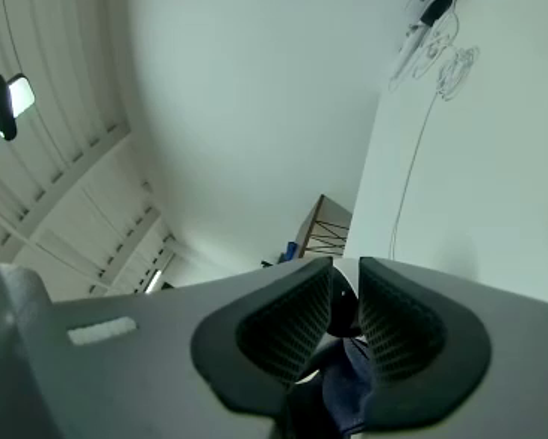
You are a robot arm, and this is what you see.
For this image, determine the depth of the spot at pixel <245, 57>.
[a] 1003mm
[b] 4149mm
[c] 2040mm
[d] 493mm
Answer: a
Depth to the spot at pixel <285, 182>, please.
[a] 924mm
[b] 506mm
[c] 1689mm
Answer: c
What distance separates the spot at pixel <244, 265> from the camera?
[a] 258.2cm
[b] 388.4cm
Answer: b
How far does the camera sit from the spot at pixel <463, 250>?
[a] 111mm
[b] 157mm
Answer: b
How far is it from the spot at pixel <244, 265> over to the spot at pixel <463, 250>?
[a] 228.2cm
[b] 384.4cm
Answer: b
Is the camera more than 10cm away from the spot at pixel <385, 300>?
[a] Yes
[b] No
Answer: b
